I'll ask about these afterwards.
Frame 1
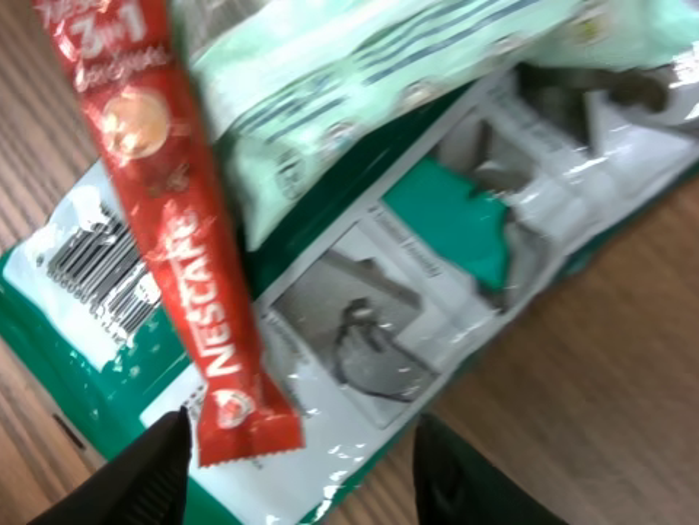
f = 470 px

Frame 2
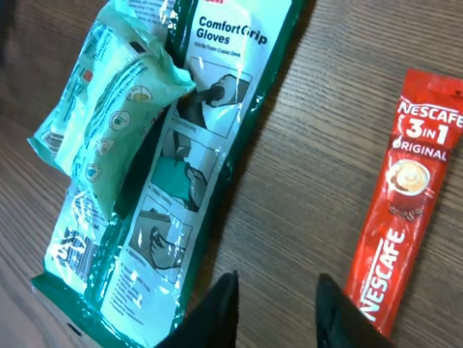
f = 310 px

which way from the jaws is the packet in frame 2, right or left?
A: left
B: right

B

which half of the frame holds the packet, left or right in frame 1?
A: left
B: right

A

